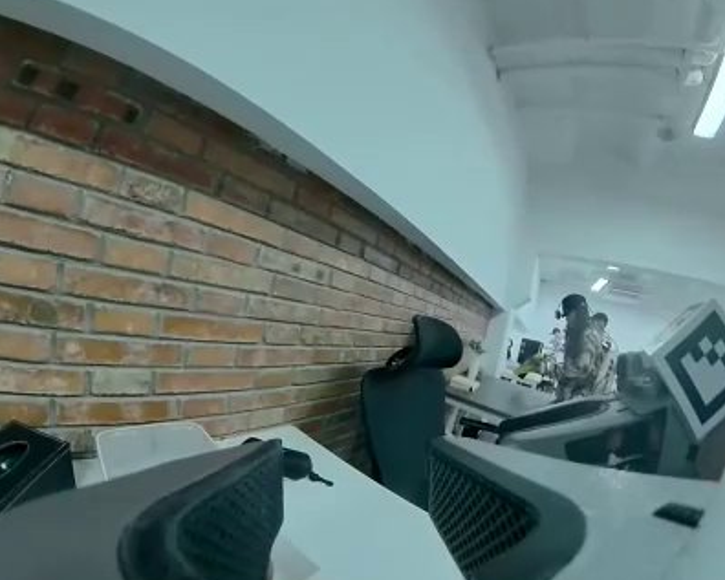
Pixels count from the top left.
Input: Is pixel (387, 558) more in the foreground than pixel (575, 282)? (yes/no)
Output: Yes
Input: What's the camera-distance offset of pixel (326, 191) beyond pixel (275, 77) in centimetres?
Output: 32.5 cm
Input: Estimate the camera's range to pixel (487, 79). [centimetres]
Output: 130.8 cm
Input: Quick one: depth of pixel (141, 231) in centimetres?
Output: 39.2 cm
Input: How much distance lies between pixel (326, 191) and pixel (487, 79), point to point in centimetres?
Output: 138.0 cm
